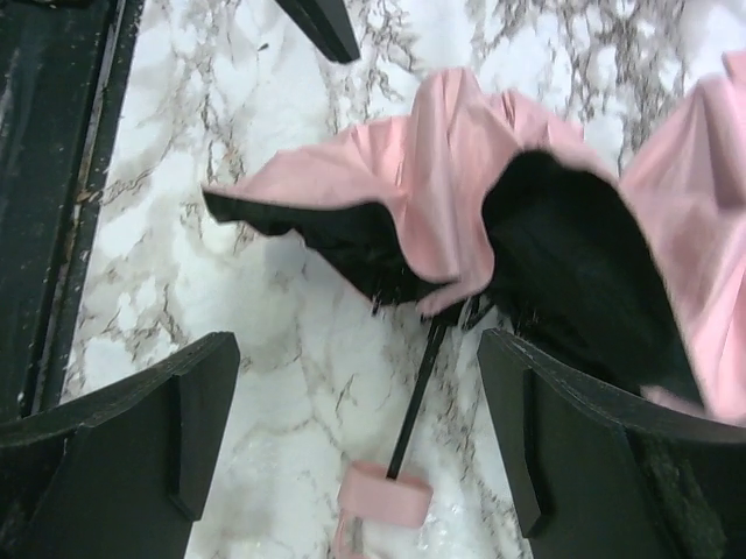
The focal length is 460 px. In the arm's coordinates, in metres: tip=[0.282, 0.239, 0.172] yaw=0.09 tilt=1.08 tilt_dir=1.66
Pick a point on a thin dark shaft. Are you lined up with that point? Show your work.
Thin dark shaft: pixel (436, 334)
Spot straight below the gripper: (367, 362)
Error right in the image ≈ 0.044 m
Error up in the image ≈ 0.015 m
Image right, in the arm's axes = (cos(yaw), sin(yaw)) = (cos(0.09), sin(0.09)) = (0.996, 0.090)
Image up, in the arm's axes = (-sin(yaw), cos(yaw)) = (-0.090, 0.996)
Move = error right · image right + error up · image up = 0.044 · (0.996, 0.090) + 0.015 · (-0.090, 0.996) = (0.042, 0.019) m
Goal = tip + move = (0.282, 0.239) + (0.042, 0.019) = (0.324, 0.258) m
Length of the move = √(0.042² + 0.019²) = 0.046 m
Lined up (within 0.02 m)? 0.046 ≥ 0.02, so no
